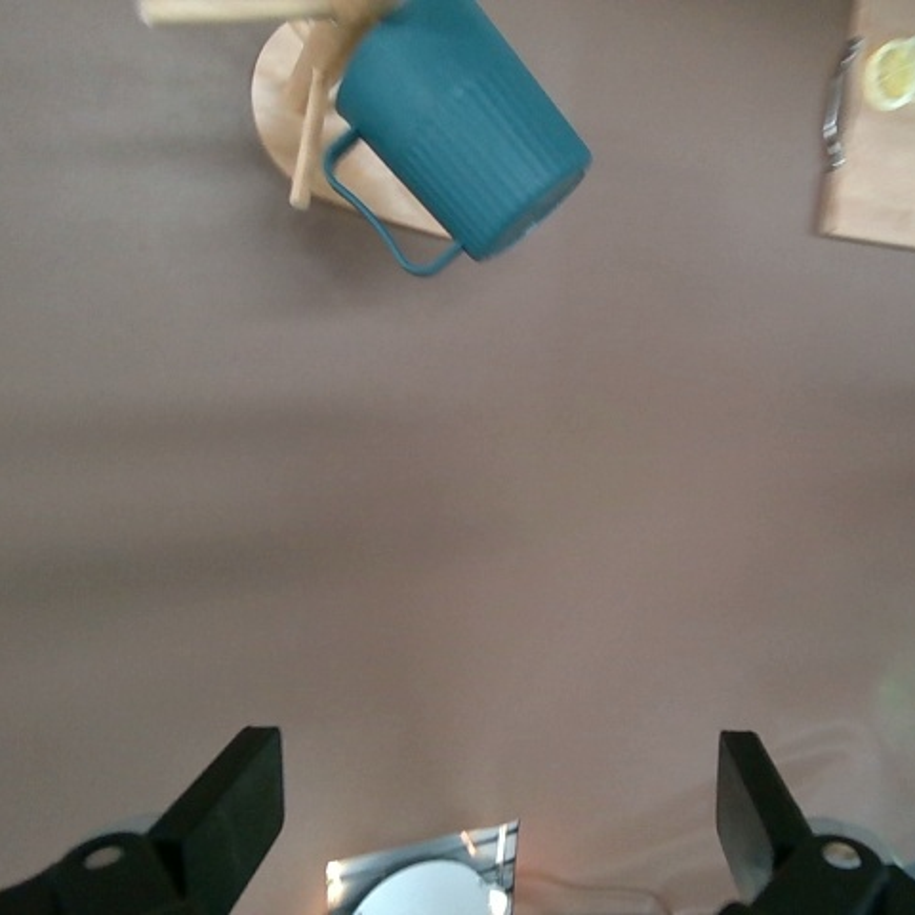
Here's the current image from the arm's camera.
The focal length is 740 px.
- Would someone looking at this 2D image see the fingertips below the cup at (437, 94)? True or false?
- True.
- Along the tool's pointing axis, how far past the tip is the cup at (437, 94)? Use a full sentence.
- The gripper's remaining advance to be level with the cup at (437, 94) is 0.167 metres.
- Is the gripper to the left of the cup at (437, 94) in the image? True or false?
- False.
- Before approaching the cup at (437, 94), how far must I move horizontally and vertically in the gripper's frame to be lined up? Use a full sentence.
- To line the gripper up with the cup at (437, 94) in its own frame, it should move 0.038 metres to the left and 0.207 metres up.
